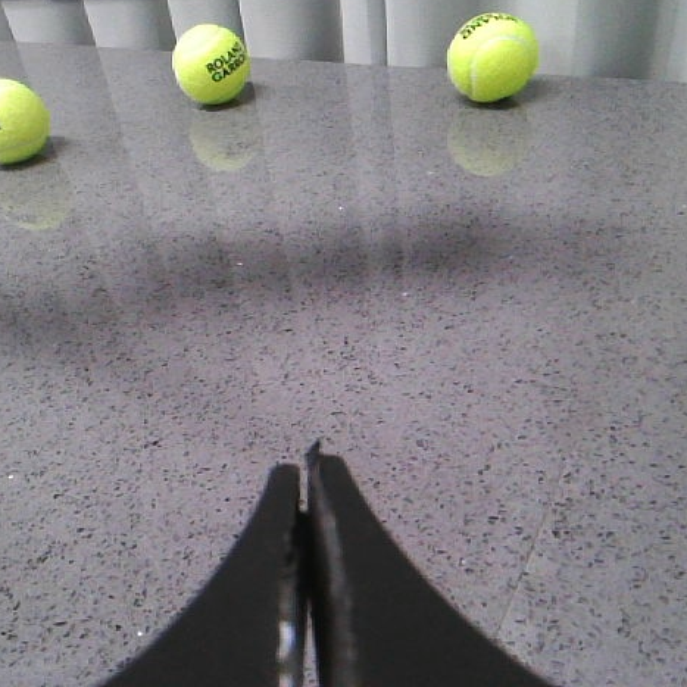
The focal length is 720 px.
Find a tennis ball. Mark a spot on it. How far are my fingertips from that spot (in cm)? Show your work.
Where the fingertips would meet: pixel (313, 515), depth ≈ 11.7 cm
Tennis ball: pixel (495, 50), depth ≈ 55.1 cm
Ahead = object depth − fingertip depth = 55.1 − 11.7 = 43.4 cm
Right of the fingertips ≈ 14.8 cm
Down from the fingertips ≈ -23.3 cm
Straight-line distance = √(ahead² + right² + down²) = √(43.4² + 14.8² + (-23.3)²) = 51.4 cm
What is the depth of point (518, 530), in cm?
27.2
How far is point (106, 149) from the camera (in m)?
0.599
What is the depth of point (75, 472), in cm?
32.1
